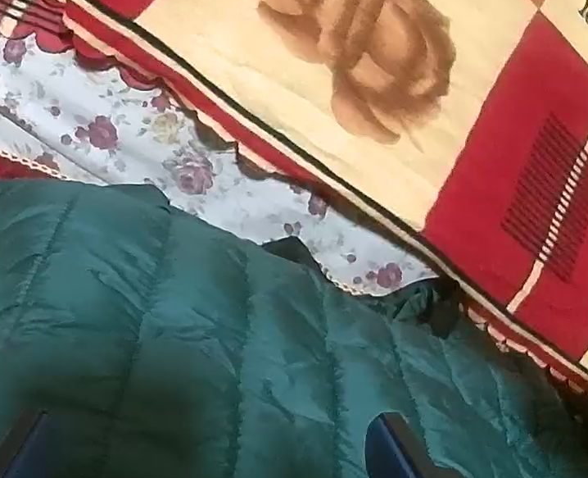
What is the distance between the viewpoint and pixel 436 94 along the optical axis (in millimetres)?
415

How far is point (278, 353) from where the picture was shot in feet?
0.755

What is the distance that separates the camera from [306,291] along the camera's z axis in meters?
0.282

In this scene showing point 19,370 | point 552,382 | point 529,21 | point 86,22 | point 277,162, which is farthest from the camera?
point 552,382

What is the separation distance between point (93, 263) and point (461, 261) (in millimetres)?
327

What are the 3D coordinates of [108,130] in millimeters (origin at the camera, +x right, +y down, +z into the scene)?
(-134, -82, 350)

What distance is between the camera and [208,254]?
25.7cm

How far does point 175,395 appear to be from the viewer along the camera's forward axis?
0.185 meters

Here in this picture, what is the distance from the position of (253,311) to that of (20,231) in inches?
4.62

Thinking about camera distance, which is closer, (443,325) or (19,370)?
(19,370)

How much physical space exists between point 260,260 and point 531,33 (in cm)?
36.1

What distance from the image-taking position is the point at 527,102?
0.443 metres

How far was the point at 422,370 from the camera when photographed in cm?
28.4

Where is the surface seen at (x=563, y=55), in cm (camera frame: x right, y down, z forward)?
(27.8, -18.9, 43.9)

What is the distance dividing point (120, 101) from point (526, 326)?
1.415 feet

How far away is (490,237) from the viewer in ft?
1.457

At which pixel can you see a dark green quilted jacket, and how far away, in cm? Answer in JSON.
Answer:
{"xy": [217, 383], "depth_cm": 19.9}

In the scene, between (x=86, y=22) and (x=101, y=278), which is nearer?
(x=101, y=278)
